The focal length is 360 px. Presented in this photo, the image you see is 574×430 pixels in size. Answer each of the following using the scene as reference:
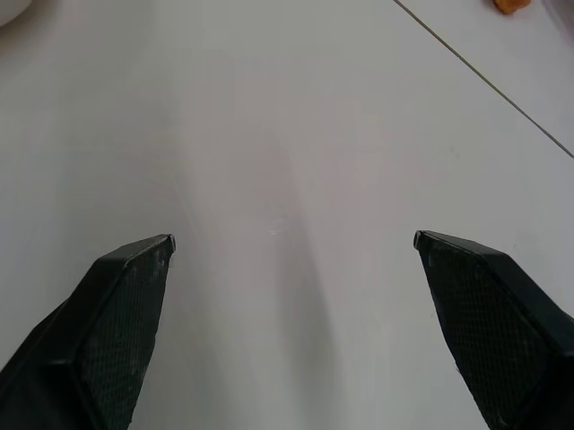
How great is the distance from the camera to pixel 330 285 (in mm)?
148

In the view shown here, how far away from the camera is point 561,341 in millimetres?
56

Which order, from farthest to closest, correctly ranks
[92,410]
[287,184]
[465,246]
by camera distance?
[287,184], [465,246], [92,410]

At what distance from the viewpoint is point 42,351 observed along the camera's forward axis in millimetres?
56

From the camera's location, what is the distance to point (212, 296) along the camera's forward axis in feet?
0.435

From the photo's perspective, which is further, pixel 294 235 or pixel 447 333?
pixel 294 235

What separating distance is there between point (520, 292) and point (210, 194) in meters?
0.110

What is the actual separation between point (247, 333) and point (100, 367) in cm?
7.8

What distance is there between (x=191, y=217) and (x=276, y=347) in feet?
0.196

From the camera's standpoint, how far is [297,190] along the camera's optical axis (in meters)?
0.156

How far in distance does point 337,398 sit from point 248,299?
0.051 m

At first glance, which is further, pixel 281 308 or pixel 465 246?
pixel 281 308

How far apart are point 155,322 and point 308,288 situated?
70 millimetres

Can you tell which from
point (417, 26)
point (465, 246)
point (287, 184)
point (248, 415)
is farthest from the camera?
point (417, 26)

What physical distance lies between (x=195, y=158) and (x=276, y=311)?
70 millimetres

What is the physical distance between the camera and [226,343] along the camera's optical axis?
0.129m

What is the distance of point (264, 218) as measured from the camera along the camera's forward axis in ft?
0.487

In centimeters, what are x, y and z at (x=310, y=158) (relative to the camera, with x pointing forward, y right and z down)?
(16.2, 1.3, -2.6)

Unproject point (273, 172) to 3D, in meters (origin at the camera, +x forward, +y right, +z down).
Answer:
(0.156, -0.004, -0.019)

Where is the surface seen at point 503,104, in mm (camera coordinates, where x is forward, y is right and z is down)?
(244, 154, -77)

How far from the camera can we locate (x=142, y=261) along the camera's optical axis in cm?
7.6

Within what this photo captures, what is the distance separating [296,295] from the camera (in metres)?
0.143

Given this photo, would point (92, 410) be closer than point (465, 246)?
Yes
